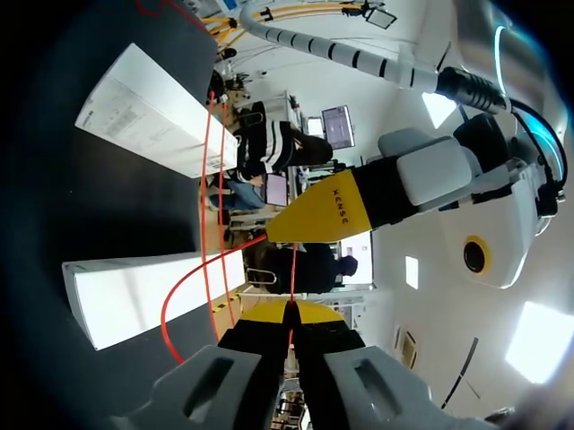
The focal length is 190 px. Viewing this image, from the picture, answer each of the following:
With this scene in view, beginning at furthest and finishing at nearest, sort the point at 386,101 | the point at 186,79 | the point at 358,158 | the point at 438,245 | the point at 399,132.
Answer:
the point at 358,158, the point at 386,101, the point at 438,245, the point at 186,79, the point at 399,132

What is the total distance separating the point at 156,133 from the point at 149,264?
0.161m

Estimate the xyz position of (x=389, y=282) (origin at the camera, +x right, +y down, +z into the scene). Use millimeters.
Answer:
(2534, 1638, 4242)

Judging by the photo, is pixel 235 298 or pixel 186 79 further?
pixel 235 298

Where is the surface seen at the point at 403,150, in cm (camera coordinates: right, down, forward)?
(5.0, -3.1, 7.0)

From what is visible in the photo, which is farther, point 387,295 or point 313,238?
point 387,295

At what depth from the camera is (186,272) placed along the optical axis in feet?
0.601

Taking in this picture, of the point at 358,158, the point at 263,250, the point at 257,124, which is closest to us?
the point at 257,124

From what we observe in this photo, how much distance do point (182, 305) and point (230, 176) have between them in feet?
3.241

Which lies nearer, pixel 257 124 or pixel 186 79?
pixel 186 79

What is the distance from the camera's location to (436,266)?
7.080ft

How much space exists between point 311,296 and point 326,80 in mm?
4738

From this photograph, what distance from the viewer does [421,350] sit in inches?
82.44

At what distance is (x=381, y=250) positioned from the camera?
16.195 feet

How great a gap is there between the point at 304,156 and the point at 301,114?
4.581 ft

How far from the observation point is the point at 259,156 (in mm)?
955

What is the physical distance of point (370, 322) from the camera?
392.2 centimetres

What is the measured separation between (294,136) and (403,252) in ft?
11.909

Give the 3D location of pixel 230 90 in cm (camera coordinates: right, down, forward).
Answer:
(-79.5, -165.5, 192.9)

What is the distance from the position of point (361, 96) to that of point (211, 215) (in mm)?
3170

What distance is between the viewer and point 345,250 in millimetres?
2073

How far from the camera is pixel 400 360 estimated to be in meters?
2.756

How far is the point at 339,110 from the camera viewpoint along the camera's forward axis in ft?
6.972
